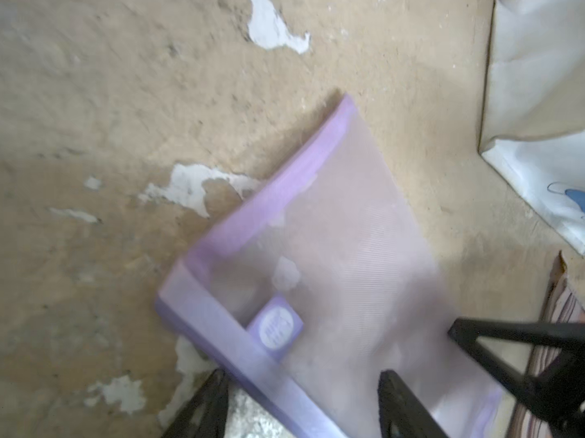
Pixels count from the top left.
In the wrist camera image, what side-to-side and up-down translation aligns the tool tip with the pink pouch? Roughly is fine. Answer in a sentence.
Getting the TCP in line with the pink pouch takes 0.01 m right and 0.03 m up.

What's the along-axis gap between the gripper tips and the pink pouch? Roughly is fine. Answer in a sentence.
Measured along the approach axis, the fingertips are short of the pink pouch by 0.05 m.

